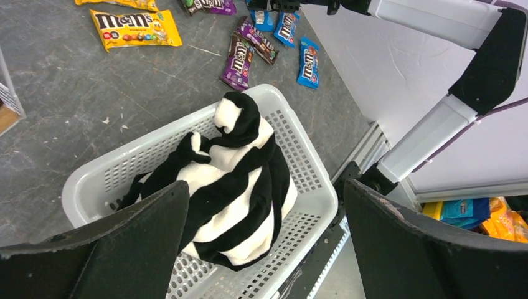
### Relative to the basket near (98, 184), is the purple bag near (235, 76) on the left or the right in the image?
right

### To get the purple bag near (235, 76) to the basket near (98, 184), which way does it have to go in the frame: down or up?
down

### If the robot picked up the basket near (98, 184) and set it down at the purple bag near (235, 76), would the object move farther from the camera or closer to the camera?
farther

